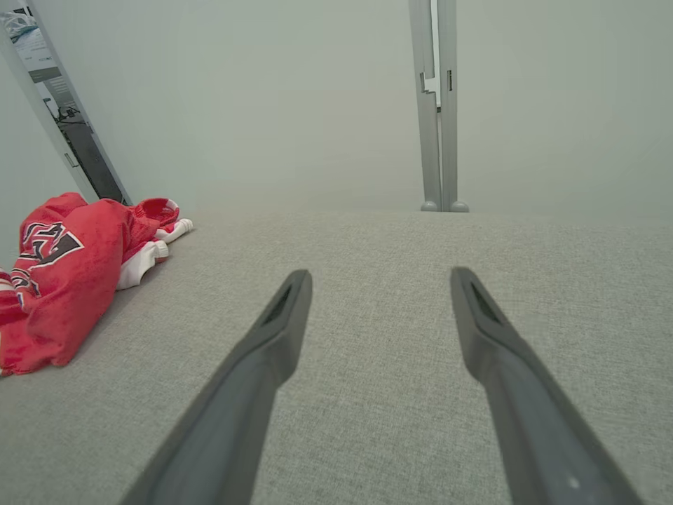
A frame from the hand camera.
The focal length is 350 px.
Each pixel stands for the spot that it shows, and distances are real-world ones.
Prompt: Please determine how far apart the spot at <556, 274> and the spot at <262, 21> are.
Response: 28.6 inches

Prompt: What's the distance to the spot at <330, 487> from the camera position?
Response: 7.2 inches

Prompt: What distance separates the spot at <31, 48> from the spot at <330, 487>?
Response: 49.9 inches

